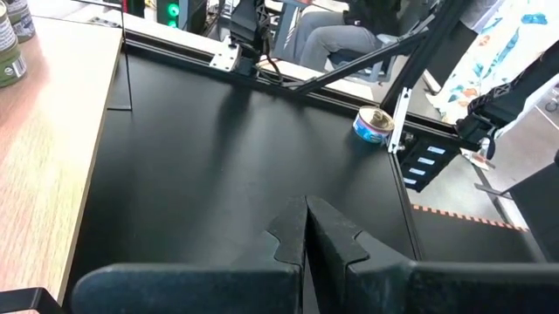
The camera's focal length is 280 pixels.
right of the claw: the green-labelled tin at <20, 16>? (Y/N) N
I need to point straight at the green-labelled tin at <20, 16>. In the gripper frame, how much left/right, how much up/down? 12.2 in to the left; 3.9 in up
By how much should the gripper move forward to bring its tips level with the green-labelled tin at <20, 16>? 10.3 in
